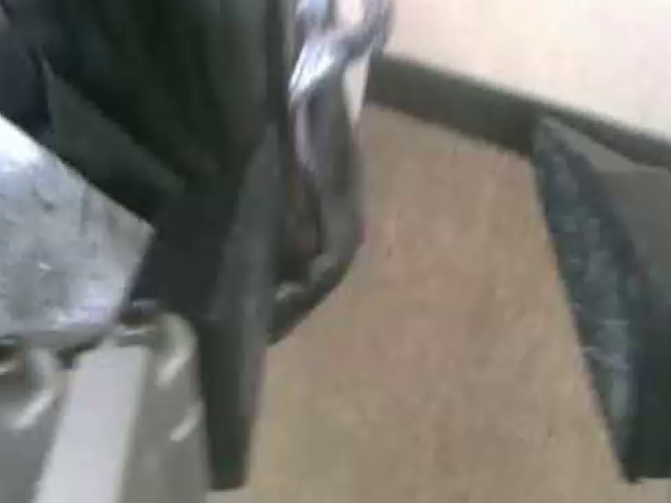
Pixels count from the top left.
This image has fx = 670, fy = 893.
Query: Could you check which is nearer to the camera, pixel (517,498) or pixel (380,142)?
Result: Pixel (517,498)
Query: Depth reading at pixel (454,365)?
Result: Around 56.9 centimeters
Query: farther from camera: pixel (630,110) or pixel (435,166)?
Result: Pixel (435,166)
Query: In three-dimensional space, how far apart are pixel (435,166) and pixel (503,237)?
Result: Around 8.4 centimeters
